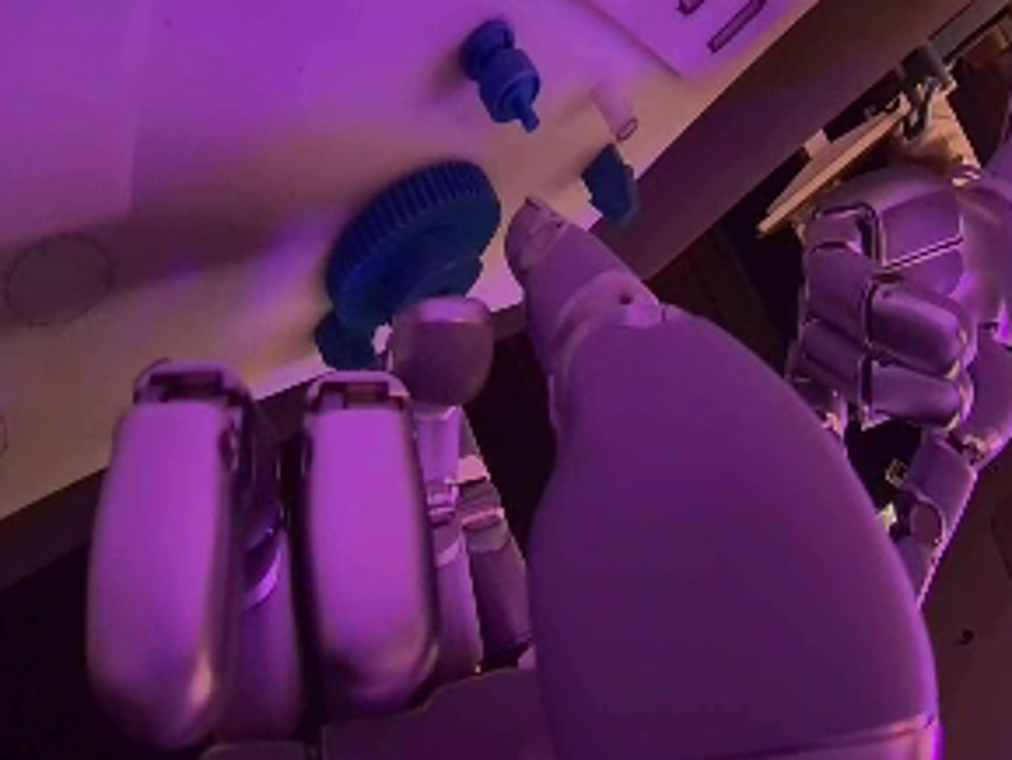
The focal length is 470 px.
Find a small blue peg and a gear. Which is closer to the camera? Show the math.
Small blue peg: at (495, 71), depth ~ 9.5 cm
Gear: at (400, 239), depth ~ 12.6 cm
Comparison: 9.5 < 12.6
Closer: small blue peg
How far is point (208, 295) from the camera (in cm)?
10.0
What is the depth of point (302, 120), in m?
0.082
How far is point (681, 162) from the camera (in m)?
0.285
